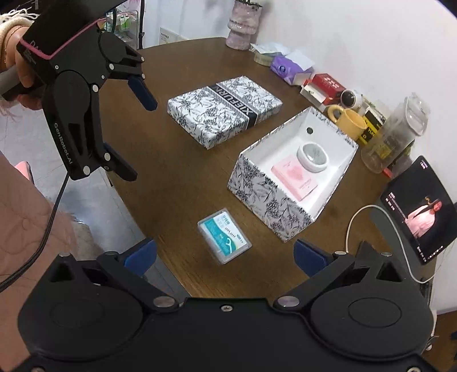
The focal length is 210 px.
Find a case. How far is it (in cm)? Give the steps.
Location: (224, 235)
Opposite edges: (210, 215), (237, 256)
Span in the image = √((237 − 210)² + (256 − 215)²) = 49 px
Physical span ≈ 8.0 cm
Depth = focal length × physical span ÷ span in the image = 210 × 8.0 ÷ 49 = 34.3 cm
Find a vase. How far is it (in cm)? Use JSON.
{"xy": [243, 25], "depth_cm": 70.3}
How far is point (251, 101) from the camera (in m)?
0.518
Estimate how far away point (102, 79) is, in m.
0.120
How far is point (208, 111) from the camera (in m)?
0.463
